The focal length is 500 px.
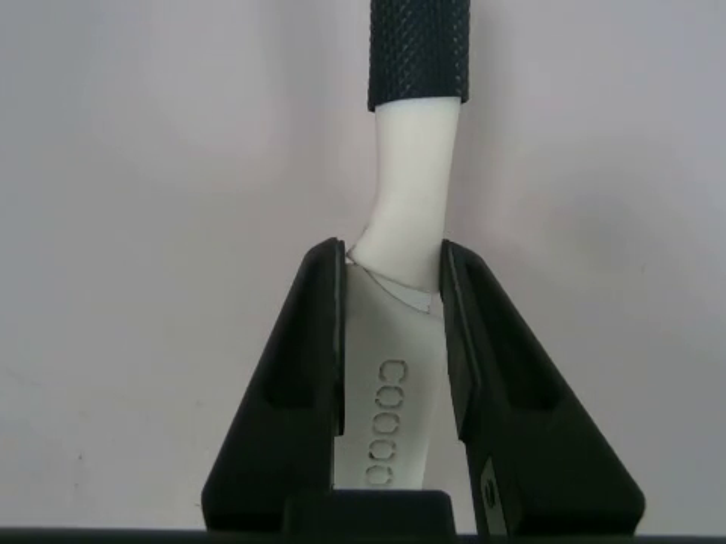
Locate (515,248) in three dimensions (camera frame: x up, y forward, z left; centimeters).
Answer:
(0.9, 19.0, -5.8)

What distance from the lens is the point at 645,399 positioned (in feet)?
0.615

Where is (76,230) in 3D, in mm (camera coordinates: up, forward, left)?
(16, 191, 112)

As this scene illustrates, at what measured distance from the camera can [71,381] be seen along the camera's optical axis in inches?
7.35

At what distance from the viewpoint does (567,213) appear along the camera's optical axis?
0.624 feet

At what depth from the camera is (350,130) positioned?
8.08 inches

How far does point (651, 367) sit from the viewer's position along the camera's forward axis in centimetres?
18.4

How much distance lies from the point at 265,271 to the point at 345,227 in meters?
0.037

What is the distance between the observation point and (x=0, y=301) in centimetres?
18.7

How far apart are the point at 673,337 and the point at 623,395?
1.09 inches

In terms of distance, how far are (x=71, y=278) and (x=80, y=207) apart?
1.10 inches

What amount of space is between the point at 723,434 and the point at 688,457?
15mm

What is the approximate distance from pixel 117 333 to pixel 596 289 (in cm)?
18.0

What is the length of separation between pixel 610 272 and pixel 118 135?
0.640 ft

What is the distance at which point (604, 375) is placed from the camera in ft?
0.615

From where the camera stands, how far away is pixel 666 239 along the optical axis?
0.177 meters

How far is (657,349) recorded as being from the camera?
0.601 ft

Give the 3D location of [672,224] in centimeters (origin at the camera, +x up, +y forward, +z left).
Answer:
(1.7, 17.6, -10.9)
